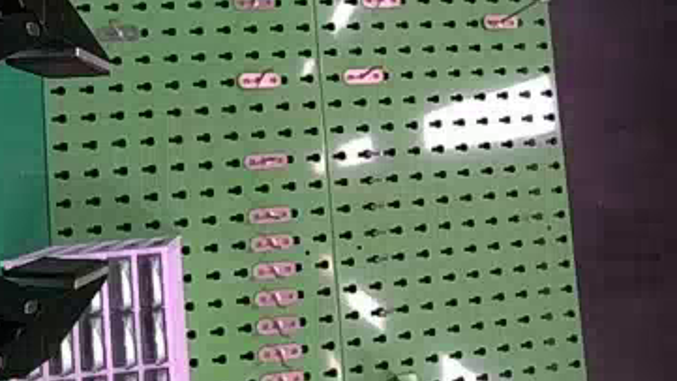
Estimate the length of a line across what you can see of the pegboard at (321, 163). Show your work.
Actual size ~ 98.8 cm
Edges: (49, 163), (563, 163)
Size in the image = 563 - 49 = 514 px
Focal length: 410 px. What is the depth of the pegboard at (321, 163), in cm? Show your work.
Distance from the camera = focal length * actual size / size in the image = 410 * 98.8 / 514 = 78.8 cm
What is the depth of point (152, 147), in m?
0.722
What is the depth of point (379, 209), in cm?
76.9
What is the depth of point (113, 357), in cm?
55.7
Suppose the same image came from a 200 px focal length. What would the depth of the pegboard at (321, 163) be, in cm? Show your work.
Distance from the camera = focal length * actual size / size in the image = 200 * 98.8 / 514 = 38.4 cm
